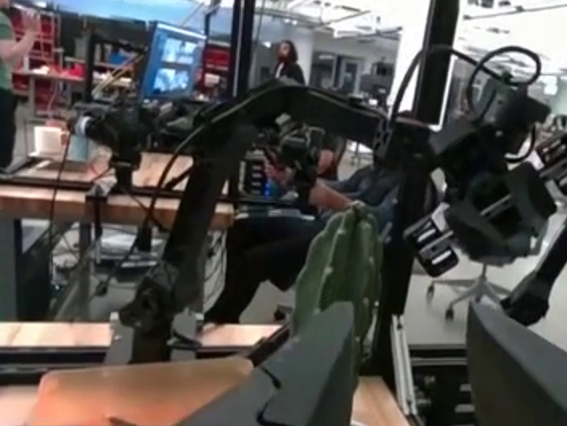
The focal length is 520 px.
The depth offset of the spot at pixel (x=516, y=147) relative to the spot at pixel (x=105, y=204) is -1.2 meters.
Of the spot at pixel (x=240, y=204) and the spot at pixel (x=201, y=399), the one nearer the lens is the spot at pixel (x=201, y=399).
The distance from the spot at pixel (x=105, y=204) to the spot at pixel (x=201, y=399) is 1.2 meters.
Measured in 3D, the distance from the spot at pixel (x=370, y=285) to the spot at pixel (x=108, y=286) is 2.5 meters.
